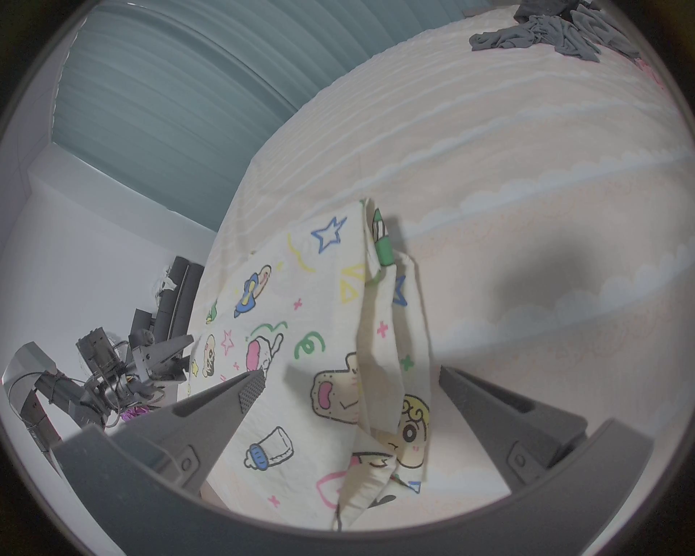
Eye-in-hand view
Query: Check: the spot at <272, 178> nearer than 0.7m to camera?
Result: yes
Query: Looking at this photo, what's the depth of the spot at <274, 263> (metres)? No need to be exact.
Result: 0.14
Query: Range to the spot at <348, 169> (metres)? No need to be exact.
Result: 0.21
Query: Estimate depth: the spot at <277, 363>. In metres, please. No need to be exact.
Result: 0.10
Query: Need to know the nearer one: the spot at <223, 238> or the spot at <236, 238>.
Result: spot at <236, 238>
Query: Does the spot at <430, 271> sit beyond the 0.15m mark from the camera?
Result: no
